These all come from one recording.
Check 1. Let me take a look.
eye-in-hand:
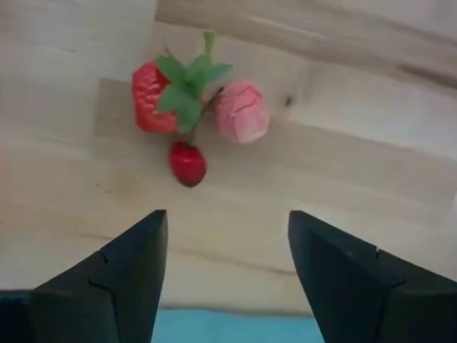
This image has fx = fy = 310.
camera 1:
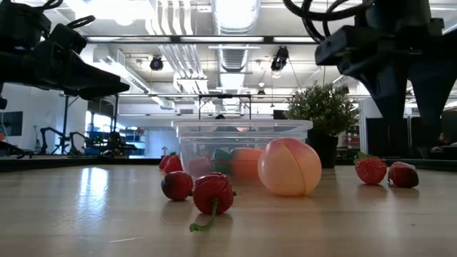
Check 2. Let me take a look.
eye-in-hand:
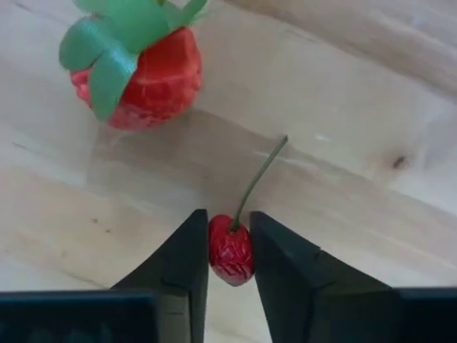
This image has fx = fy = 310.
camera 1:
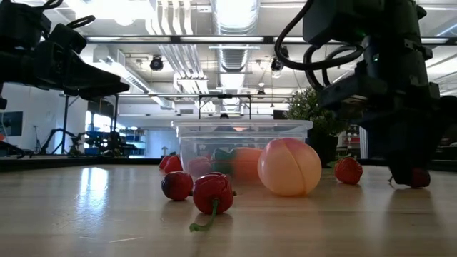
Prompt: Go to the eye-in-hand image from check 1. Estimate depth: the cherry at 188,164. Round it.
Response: 15 cm

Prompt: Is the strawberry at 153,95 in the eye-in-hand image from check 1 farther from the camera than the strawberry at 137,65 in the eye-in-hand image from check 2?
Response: yep

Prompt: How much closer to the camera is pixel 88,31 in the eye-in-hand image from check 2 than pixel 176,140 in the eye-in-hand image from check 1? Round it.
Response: 10 cm

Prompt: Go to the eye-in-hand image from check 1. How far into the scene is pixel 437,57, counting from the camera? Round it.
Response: 17 cm

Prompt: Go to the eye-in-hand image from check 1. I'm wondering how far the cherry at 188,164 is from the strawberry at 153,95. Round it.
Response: 4 cm

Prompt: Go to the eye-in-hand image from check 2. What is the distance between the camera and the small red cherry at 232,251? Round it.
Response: 10 cm

